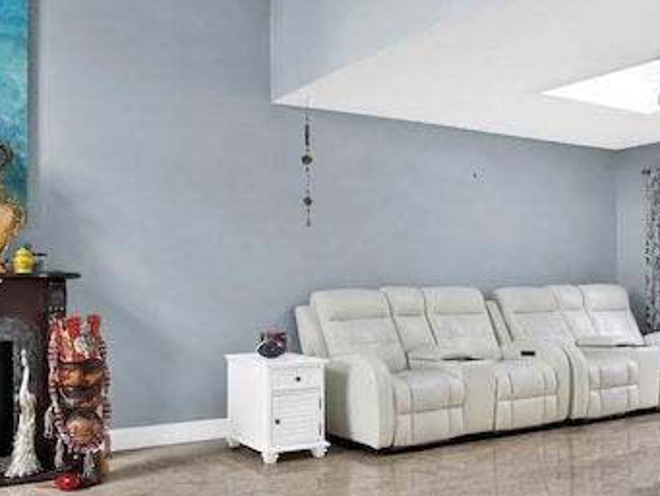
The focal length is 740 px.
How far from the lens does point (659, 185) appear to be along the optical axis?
6.98 m

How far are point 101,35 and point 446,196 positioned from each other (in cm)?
300

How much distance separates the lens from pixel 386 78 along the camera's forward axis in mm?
4694

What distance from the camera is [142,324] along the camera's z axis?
4.57 metres

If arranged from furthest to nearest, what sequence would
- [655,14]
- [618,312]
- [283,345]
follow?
[618,312] > [283,345] > [655,14]

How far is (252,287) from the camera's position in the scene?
5.07 metres

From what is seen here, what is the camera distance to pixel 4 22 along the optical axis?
164 inches

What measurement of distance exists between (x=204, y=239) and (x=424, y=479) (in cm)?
209

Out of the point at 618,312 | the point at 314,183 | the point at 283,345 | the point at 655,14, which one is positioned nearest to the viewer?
the point at 655,14

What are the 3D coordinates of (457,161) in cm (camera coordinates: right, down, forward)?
(105, -71, 629)

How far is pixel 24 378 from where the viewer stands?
151 inches

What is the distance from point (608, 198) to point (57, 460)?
579 centimetres

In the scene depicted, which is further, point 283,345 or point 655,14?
point 283,345

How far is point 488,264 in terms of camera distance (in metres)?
6.45

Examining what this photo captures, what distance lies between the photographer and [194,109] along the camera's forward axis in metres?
4.88

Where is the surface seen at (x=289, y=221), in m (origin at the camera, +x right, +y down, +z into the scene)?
(-0.29, -0.18, 5.28)

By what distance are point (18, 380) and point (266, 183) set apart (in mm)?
2135

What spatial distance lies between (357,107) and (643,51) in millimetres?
1946

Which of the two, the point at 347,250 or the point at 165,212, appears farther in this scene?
the point at 347,250

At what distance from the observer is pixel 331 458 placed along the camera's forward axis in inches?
172

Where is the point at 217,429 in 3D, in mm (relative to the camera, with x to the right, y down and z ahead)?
(-747, 1202, 4823)

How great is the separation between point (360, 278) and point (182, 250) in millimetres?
1490
